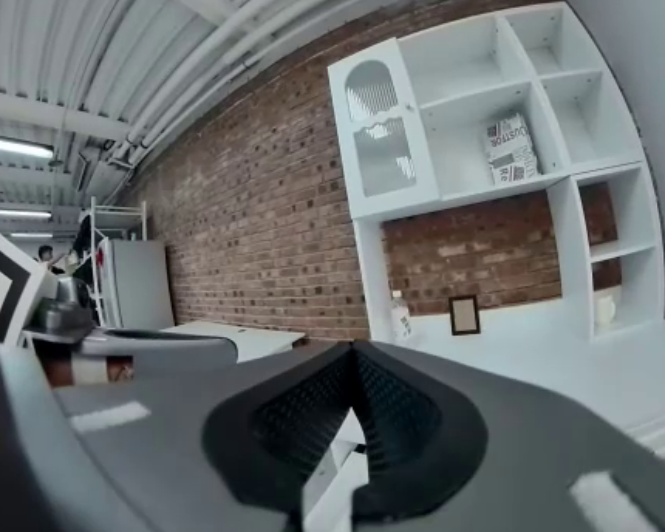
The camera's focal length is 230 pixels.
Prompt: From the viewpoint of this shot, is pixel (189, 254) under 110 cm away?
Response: No

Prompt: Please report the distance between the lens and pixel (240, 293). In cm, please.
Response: 162.9

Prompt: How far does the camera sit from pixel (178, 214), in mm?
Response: 2037

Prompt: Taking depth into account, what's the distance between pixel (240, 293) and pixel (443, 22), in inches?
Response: 81.7

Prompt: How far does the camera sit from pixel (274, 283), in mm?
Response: 1450

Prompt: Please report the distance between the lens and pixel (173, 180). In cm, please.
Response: 207.1

